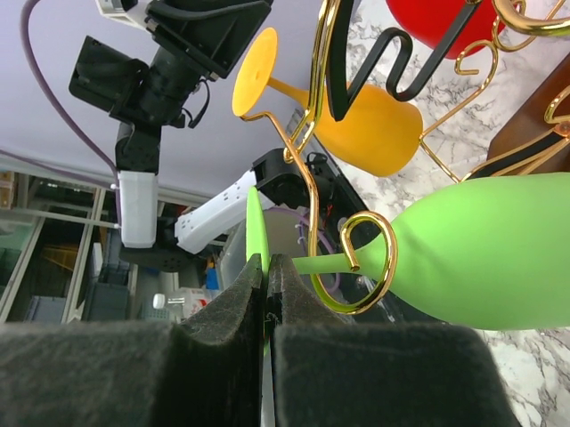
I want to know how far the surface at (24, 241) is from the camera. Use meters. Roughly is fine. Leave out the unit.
2.18
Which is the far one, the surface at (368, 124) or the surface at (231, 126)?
surface at (231, 126)
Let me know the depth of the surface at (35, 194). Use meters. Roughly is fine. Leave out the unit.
2.41
